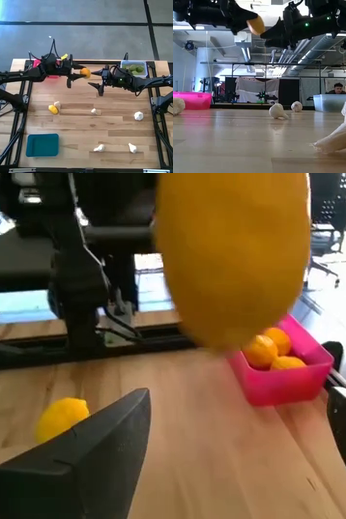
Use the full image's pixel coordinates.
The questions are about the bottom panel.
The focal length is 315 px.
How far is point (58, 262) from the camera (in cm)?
44.8
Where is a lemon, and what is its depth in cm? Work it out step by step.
Location: (233, 255)
Opposite edges: (163, 262), (307, 262)
Span in the image = 307 - 163 = 144 px
Real span ≈ 4.9 cm
Distance = focal length * real span / span in the image = 315 * 4.9 / 144 = 10.7 cm
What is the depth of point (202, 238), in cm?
10.0
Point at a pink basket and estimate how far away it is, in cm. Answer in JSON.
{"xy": [281, 375], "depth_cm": 41.8}
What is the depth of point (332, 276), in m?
3.63
